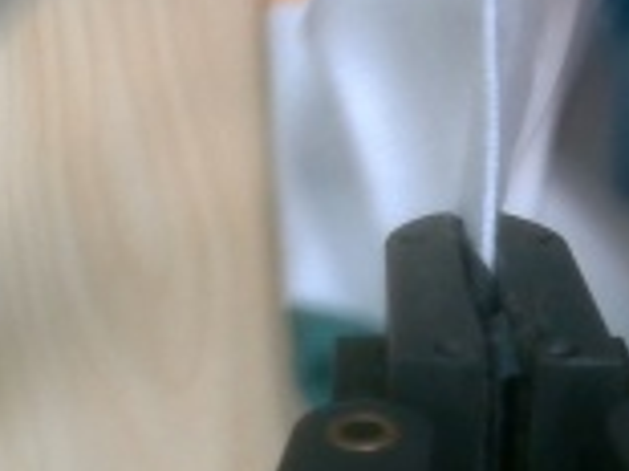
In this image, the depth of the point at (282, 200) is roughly 18.5 cm.
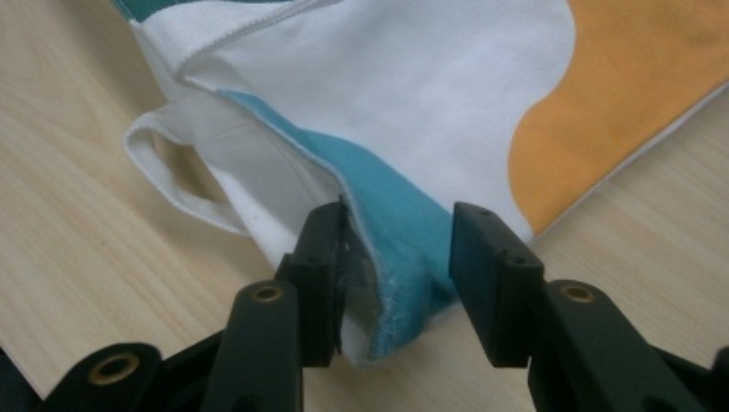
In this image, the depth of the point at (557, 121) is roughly 17.0 cm.
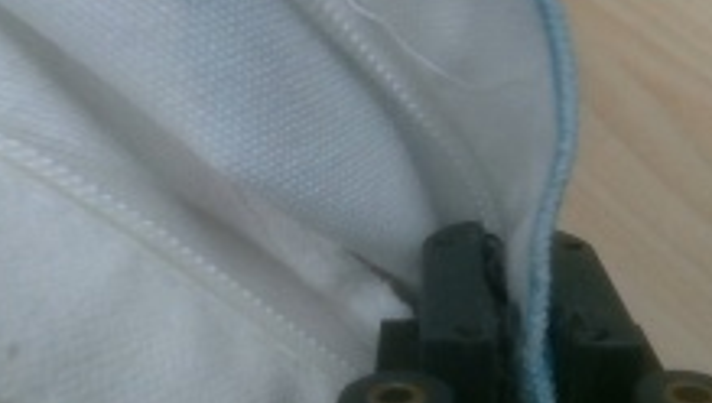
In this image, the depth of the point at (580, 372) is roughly 7.2 cm.
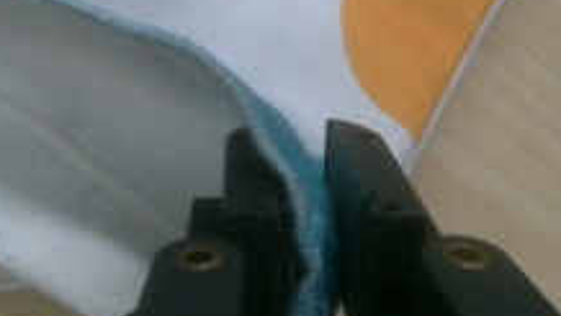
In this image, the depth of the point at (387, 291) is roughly 7.7 cm.
